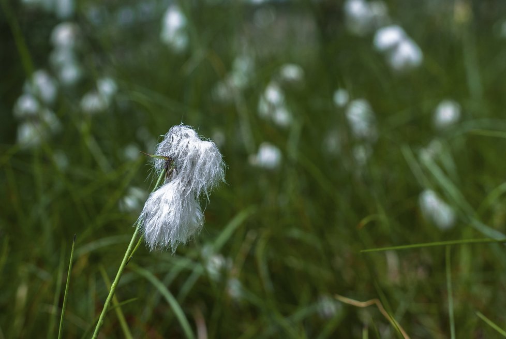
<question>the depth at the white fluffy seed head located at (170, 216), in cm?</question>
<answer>Somewhere near 37.0 centimetres.</answer>
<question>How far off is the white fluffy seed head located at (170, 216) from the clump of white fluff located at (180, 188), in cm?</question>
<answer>Around 1.5 centimetres, point to point.</answer>
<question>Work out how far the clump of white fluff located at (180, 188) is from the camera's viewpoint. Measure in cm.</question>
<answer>The clump of white fluff located at (180, 188) sits about 36.8 centimetres away.</answer>
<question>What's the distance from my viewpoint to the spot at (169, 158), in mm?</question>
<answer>The camera is 371 millimetres from the spot at (169, 158).</answer>
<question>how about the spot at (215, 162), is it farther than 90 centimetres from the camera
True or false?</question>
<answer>False.</answer>
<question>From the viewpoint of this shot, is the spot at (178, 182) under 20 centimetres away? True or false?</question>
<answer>False.</answer>
